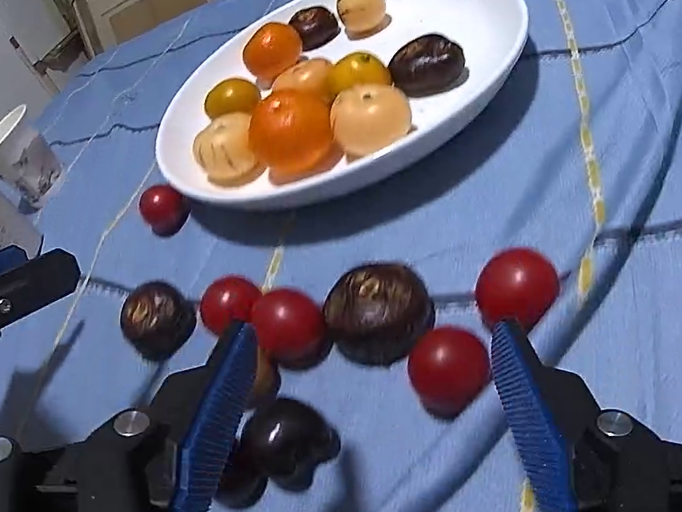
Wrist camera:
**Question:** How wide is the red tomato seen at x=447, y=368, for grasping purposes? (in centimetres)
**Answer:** 2.8

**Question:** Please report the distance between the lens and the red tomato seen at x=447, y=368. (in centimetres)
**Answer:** 15.2

